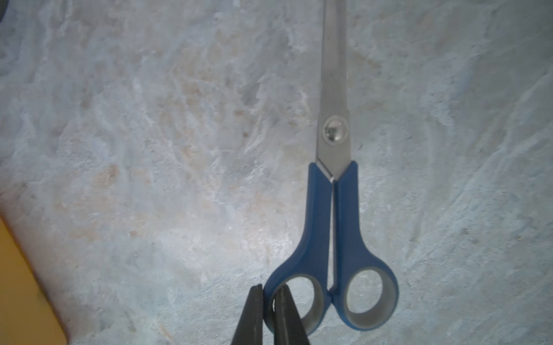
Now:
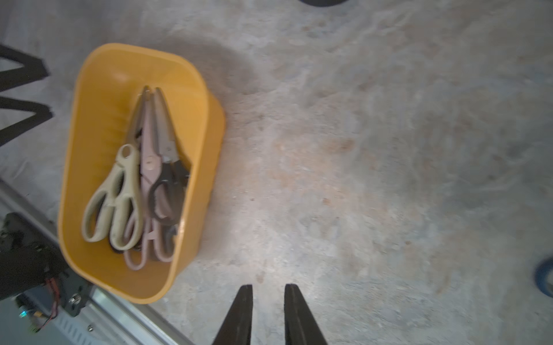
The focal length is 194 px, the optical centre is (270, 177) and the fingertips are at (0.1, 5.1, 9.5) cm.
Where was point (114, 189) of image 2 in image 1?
out of view
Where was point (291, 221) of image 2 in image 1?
[120, 267]
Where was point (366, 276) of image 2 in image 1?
[207, 280]
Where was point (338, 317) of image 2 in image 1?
[210, 325]
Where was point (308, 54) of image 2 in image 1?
[15, 95]
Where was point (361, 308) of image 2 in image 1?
[222, 308]
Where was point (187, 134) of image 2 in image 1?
out of view
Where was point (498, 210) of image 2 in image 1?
[269, 163]
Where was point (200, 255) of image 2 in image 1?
[74, 336]
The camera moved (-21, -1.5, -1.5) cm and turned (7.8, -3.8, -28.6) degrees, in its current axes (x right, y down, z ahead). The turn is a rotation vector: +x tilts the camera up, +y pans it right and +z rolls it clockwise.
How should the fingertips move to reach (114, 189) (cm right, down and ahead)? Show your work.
Match in image 1: out of view, so can't triangulate
Estimated depth ≈ 24.3 cm
Right of the camera = (x - centre x) · depth / focal length = (114 - 270) · 24.3 / 194 = -19.5 cm
Down from the camera = (y - centre y) · depth / focal length = (189 - 177) · 24.3 / 194 = 1.5 cm
From the fingertips = (right, down, depth) - fingertips = (-19.5, 1.5, 24.3) - (0.1, 5.1, 9.5) = (-19.6, -3.6, 14.8) cm
Would closing now pinch that exact spot? no
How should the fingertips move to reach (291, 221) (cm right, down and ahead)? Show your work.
Match in image 1: (120, 267)
Lens distortion: small
Corrected for the turn = (120, 267) rotated by (-7.8, 3.8, 28.6) degrees = (103, 212)
Parallax in x = 103 - 291 = -188 px
Pixels from centre = 103 - 270 = -167 px
Depth = (focal length · move right - pixels from centre · move ahead) / parallax = (194 · (-21) - (-167) · (-1.5)) / (-188) = (-4074 - 250.5) / (-188) = -4324.5 / (-188) = 23.0 cm
Right of the camera ≈ 2.5 cm
Down from the camera ≈ 4.9 cm
From the fingertips = (right, down, depth) - fingertips = (2.5, 4.9, 23.0) - (0.1, 5.1, 9.5) = (2.4, -0.2, 13.5) cm
Would closing now pinch that exact spot? no
